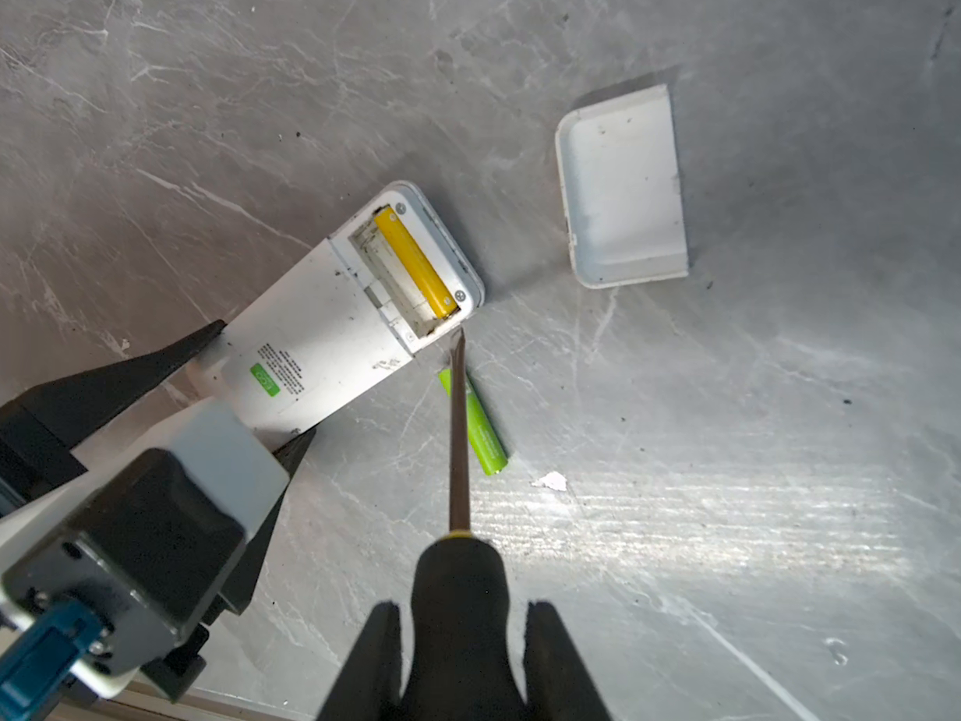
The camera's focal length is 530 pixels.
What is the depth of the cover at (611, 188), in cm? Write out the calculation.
Real span ≈ 3.8 cm
Edges: (562, 195), (680, 179)
Apparent span = √((680 − 562)² + (195 − 179)²) = 119 px
Distance from the camera = focal length × real span ÷ apparent span = 530 × 3.8 ÷ 119 = 16.9 cm
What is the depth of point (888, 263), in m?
0.153
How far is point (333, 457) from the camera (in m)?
0.248
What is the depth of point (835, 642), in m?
0.172
